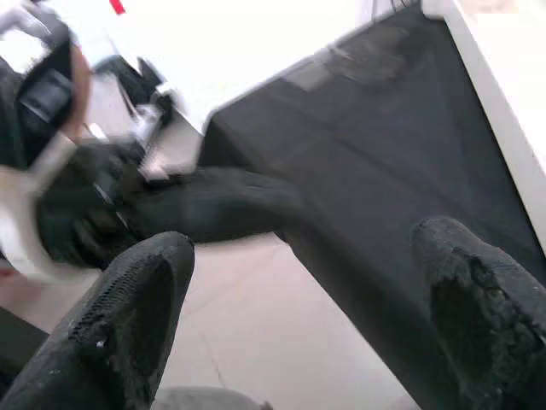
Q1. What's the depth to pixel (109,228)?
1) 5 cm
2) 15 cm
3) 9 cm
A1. 2

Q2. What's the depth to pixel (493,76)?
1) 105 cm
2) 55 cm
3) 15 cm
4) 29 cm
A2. 4

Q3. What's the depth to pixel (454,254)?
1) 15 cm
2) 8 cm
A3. 2

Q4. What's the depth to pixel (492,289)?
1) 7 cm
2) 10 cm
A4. 1

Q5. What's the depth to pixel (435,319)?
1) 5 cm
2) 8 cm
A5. 2

